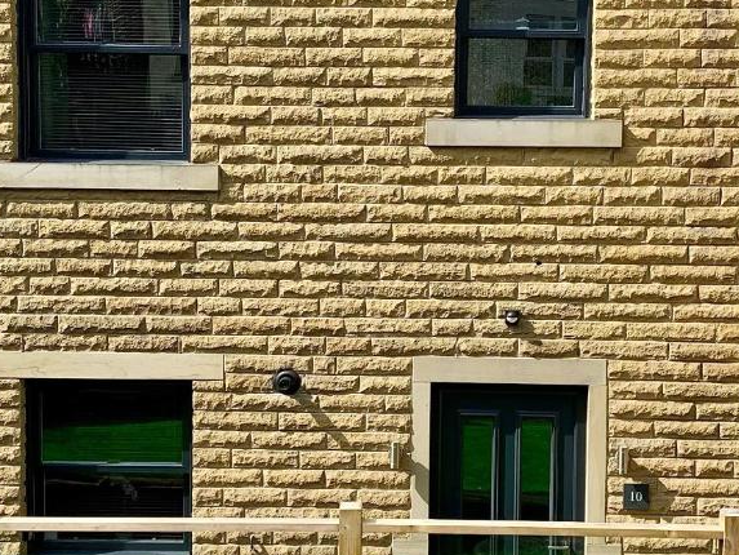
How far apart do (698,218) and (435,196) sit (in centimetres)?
166

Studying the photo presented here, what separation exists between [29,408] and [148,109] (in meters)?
2.10

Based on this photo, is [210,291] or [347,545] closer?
[347,545]

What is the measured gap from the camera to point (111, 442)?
753cm

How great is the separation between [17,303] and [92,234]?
0.66 meters

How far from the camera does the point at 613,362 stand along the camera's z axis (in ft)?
23.5

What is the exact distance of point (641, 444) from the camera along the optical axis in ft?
23.6

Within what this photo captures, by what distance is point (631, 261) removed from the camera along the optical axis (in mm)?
7138

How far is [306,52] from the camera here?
7.19 metres

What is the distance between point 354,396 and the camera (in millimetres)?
7293

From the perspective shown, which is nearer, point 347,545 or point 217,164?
point 347,545

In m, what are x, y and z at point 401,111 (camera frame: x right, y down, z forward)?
(0.20, -1.04, 7.17)

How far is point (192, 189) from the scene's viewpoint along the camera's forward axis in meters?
7.25

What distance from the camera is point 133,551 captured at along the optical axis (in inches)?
289

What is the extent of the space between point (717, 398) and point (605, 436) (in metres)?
0.75

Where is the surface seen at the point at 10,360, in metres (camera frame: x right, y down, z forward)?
(-2.28, 0.53, 7.39)

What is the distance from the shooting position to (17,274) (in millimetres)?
7382

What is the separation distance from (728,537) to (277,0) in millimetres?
4138

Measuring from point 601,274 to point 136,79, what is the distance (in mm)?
3244

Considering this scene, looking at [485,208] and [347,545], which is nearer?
[347,545]

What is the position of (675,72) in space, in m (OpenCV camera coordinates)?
(1.91, -1.28, 7.06)
